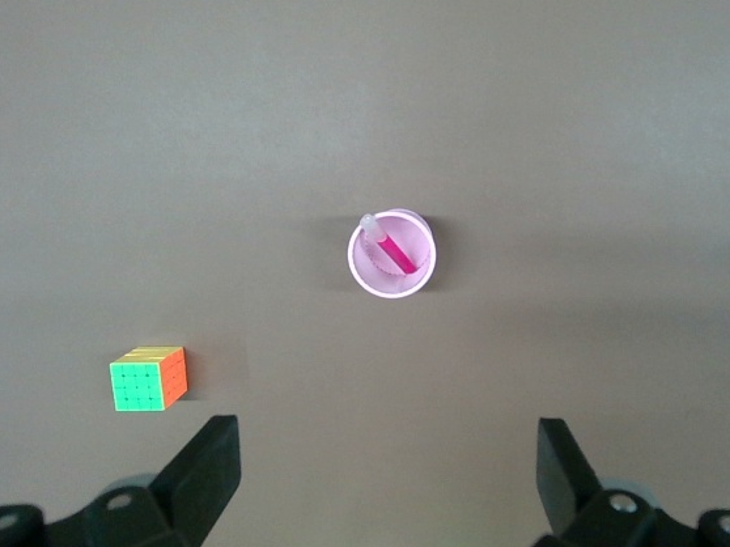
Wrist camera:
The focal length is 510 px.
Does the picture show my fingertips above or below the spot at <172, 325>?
Below.
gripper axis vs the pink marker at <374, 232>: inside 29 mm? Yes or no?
No.
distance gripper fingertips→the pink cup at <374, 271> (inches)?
17.2 in.
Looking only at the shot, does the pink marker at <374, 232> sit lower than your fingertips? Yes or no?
No.
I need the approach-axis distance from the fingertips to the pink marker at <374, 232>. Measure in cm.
36.0 cm.
